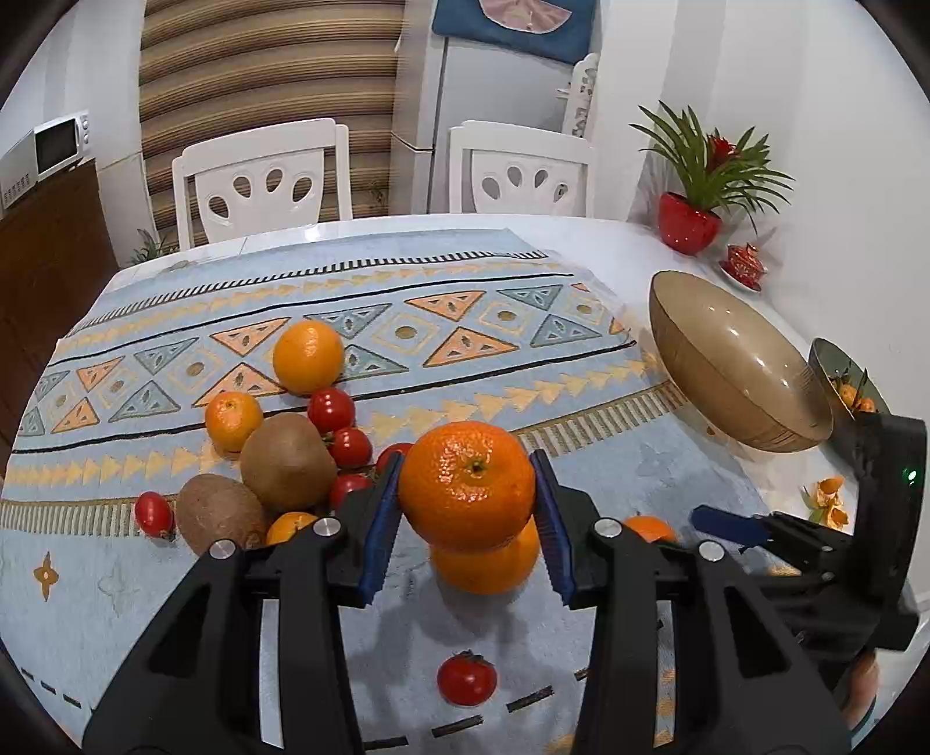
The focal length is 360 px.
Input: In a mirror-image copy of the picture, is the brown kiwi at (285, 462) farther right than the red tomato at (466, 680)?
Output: yes
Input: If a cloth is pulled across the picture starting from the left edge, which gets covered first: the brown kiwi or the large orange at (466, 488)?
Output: the brown kiwi
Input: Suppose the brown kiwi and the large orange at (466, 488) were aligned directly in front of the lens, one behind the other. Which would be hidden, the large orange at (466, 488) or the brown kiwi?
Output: the brown kiwi
